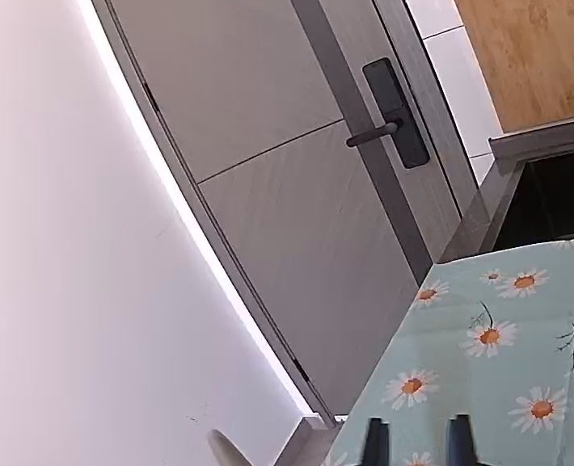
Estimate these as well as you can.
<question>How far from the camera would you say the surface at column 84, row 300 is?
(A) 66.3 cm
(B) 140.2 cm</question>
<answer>(B) 140.2 cm</answer>
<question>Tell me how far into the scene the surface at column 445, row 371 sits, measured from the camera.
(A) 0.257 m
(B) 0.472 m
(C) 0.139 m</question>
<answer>(B) 0.472 m</answer>
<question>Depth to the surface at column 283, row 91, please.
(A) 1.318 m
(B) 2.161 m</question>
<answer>(A) 1.318 m</answer>
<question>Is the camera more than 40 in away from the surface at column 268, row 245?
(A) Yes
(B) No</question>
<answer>(A) Yes</answer>
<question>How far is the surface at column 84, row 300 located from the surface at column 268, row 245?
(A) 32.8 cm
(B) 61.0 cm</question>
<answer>(B) 61.0 cm</answer>
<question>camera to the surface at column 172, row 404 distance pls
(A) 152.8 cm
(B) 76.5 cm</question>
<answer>(A) 152.8 cm</answer>
